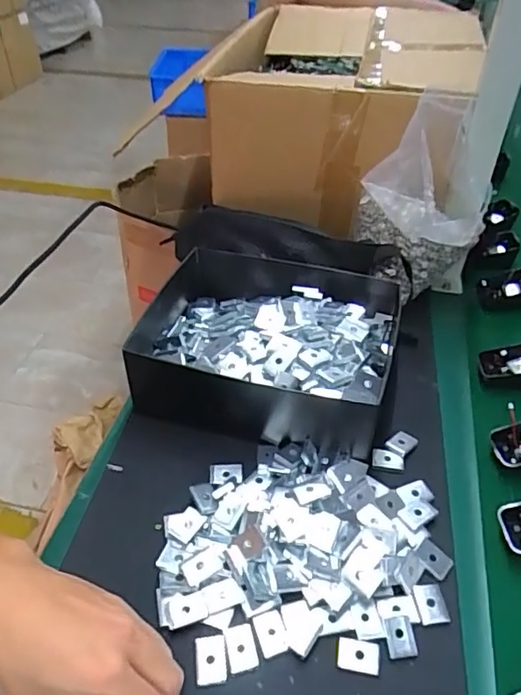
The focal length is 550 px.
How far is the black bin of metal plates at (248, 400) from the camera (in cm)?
56.7
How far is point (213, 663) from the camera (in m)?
0.373
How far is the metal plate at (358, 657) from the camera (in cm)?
38.1
